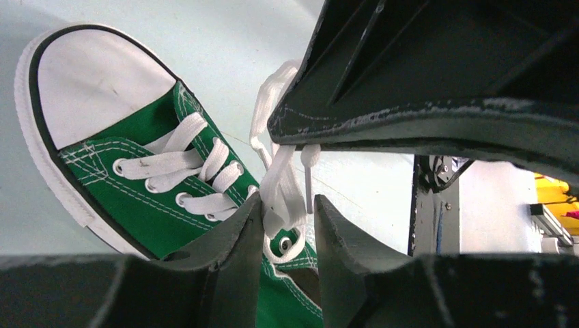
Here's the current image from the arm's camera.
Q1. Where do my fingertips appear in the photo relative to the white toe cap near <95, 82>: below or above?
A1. below

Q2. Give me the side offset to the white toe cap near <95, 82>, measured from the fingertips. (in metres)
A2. 0.094 metres to the left

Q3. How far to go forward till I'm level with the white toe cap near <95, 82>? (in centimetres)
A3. 4.2 centimetres

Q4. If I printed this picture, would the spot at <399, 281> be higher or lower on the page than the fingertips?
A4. lower

